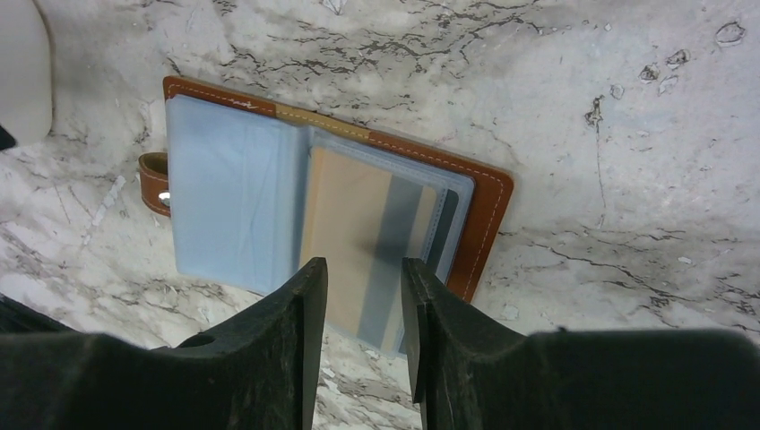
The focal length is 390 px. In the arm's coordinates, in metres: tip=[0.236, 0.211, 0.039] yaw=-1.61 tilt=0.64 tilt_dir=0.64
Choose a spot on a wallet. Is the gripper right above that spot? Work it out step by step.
Wallet: at (294, 185)
Going straight down, the gripper lands at: (380, 250)
Offset right in the picture ~ -0.041 m
Offset up in the picture ~ 0.022 m
Picture right, in the arm's axes = (cos(yaw), sin(yaw)) = (cos(-1.61), sin(-1.61)) = (-0.039, -0.999)
Picture up, in the arm's axes = (-sin(yaw), cos(yaw)) = (0.999, -0.039)
Move = offset right * picture right + offset up * picture up = -0.041 * (-0.039, -0.999) + 0.022 * (0.999, -0.039) = (0.024, 0.040) m
Goal = tip + move = (0.236, 0.211) + (0.024, 0.040) = (0.260, 0.251) m
Distance to move = sqrt(0.024**2 + 0.040**2) = 0.047 m
Lined up (within 0.02 m)? 0.047 >= 0.02, so no
